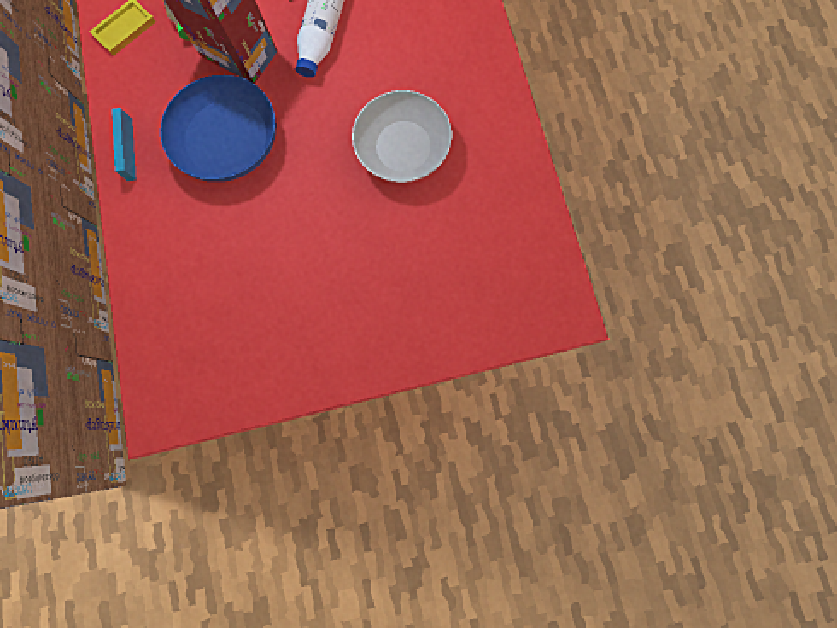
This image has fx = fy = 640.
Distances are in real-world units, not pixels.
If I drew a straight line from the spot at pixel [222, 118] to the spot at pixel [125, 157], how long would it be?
14.3 centimetres
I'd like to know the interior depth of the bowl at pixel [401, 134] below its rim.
3.6 centimetres
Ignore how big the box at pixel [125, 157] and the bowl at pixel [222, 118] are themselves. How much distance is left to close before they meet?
5.5 centimetres
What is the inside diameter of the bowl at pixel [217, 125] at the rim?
15.6 centimetres
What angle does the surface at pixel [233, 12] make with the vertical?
0°
